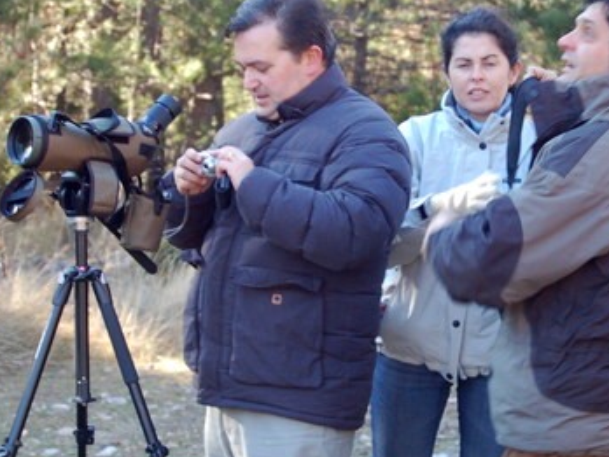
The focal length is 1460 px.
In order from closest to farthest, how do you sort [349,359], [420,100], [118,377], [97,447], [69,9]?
[349,359]
[97,447]
[118,377]
[420,100]
[69,9]

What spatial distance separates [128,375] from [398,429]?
75cm

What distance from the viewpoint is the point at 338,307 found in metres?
3.50

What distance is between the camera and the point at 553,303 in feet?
9.46

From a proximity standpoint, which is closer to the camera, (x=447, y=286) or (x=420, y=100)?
(x=447, y=286)

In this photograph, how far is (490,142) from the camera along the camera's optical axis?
4.18 metres

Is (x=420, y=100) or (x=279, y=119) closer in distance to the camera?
(x=279, y=119)

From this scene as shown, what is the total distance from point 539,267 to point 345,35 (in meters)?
12.0

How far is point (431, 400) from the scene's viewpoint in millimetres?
4050

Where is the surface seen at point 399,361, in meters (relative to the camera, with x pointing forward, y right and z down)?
(4.06, 0.27, 0.37)

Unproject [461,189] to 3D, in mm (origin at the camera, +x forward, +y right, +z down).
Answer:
(3999, 432, -106)

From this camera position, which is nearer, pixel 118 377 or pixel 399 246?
pixel 399 246

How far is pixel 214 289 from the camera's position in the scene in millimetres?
3561

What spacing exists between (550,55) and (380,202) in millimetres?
6965

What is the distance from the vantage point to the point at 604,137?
9.34ft

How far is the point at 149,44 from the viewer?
50.8ft

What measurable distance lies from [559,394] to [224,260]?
1.01 meters

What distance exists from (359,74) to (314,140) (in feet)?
38.7

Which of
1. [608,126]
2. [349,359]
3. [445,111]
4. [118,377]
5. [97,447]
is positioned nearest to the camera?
[608,126]

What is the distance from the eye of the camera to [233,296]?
3513 millimetres

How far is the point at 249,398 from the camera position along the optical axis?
11.4 feet

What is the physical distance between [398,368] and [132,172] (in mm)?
909

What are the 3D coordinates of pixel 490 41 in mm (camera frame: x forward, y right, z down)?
(4263, 550, -553)
